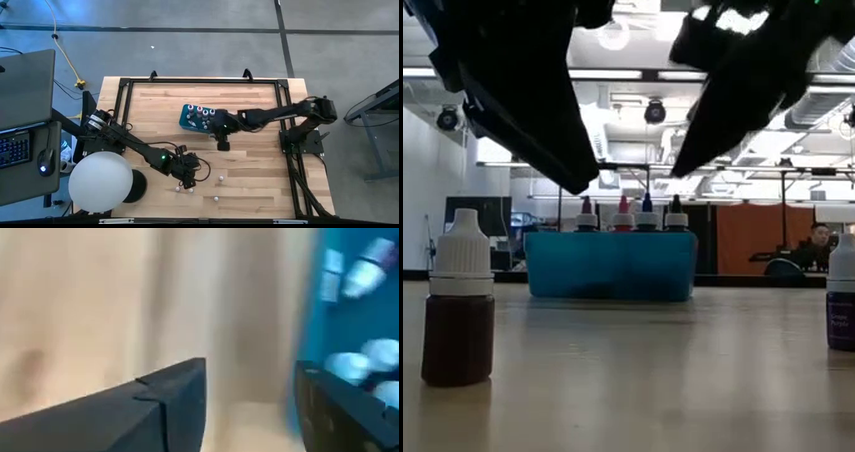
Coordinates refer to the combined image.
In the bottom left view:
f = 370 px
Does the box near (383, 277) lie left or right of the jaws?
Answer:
right
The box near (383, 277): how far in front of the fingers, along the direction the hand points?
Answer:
approx. 0.145 meters
